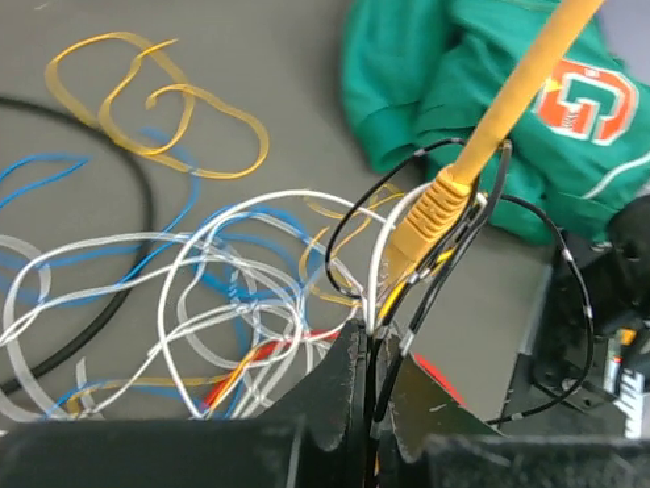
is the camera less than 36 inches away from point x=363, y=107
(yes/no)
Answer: Yes
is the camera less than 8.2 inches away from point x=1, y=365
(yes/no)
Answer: No
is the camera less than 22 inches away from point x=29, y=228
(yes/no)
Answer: Yes
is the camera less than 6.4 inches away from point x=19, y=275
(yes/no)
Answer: No
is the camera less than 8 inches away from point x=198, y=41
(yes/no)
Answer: No
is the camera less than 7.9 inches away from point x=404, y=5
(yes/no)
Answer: No
